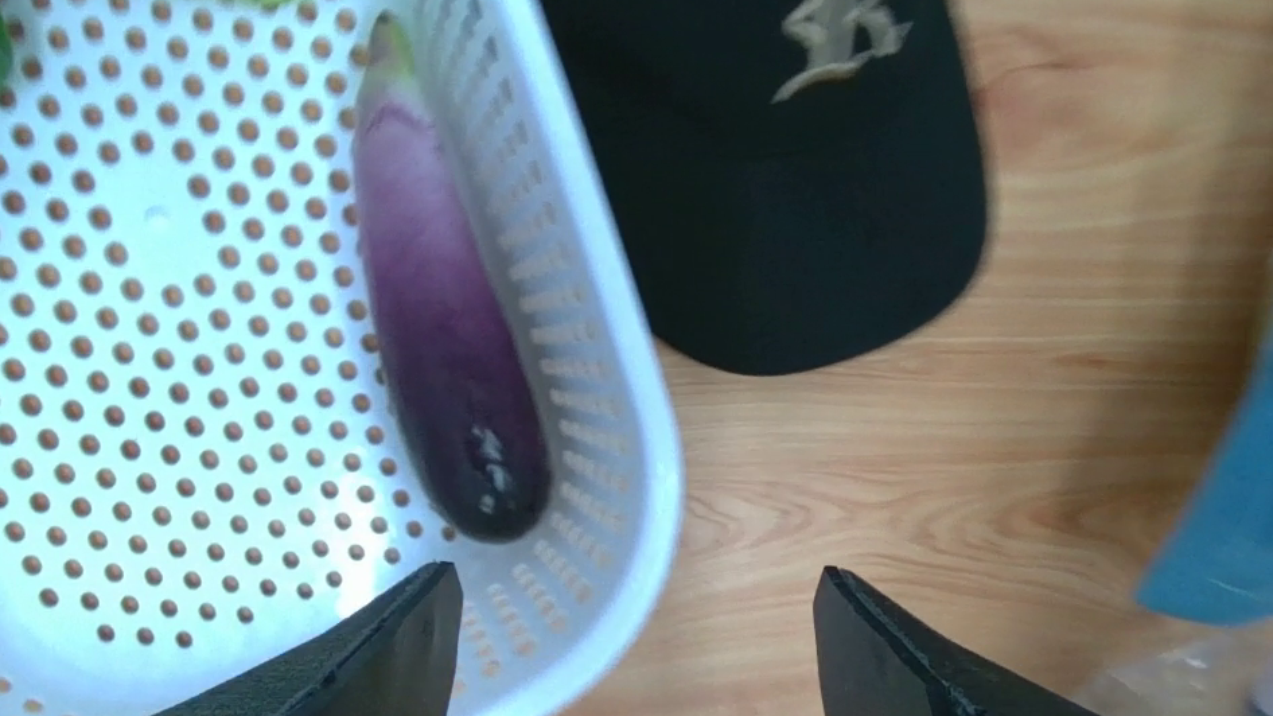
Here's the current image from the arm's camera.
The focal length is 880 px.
The eggplant at (464, 409) is roughly 3.8 cm across.
Measured from the camera, the eggplant at (464, 409) is 27.4 cm away.
From one end to the other, the eggplant at (464, 409) is roughly 15.2 cm.
The camera is separated from the black baseball cap by 27.0 cm.
